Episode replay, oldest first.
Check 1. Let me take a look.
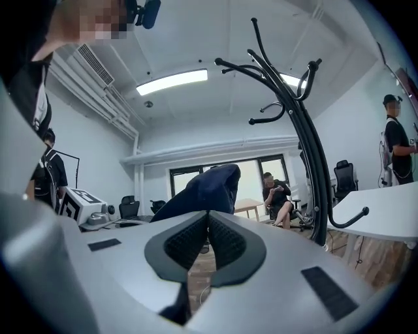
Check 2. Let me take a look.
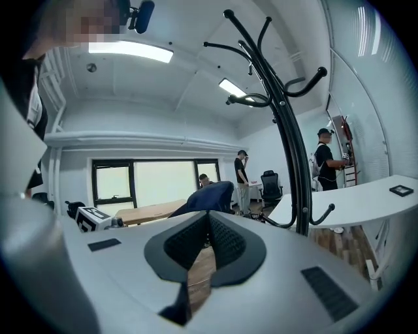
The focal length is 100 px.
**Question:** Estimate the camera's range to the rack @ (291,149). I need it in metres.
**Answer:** 0.18 m.

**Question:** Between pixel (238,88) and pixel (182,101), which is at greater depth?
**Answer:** Pixel (182,101).

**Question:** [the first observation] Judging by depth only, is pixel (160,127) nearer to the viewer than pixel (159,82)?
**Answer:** No.

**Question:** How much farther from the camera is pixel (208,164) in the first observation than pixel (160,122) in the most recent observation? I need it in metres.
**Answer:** 0.63 m.

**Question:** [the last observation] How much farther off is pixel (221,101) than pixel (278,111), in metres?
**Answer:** 2.53 m.

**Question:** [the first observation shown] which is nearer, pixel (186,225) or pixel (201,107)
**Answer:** Pixel (186,225).

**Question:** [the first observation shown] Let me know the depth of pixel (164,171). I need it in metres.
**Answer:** 2.54 m.

